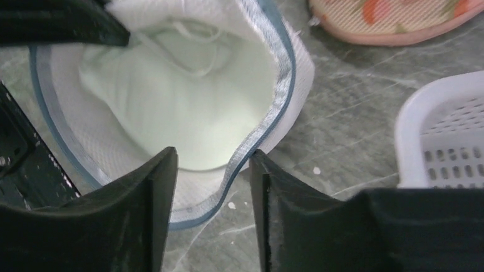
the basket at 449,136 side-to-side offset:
8.1in to the right
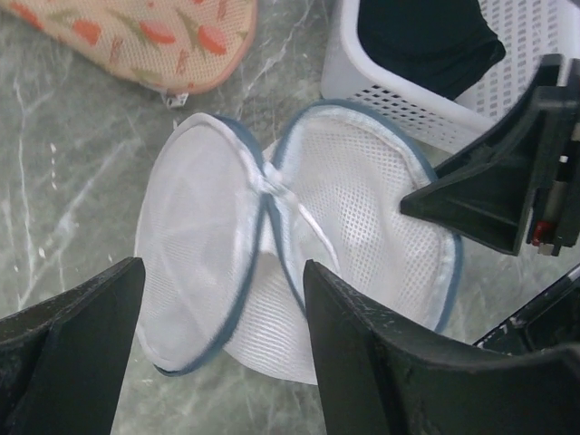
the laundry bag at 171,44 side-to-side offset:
2.0in to the left
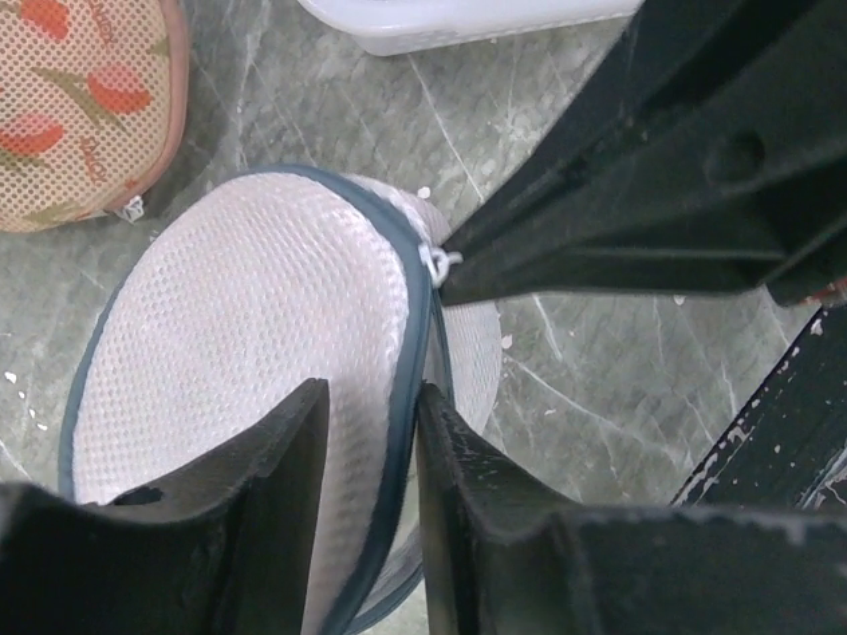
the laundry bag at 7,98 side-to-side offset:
7.0in to the left
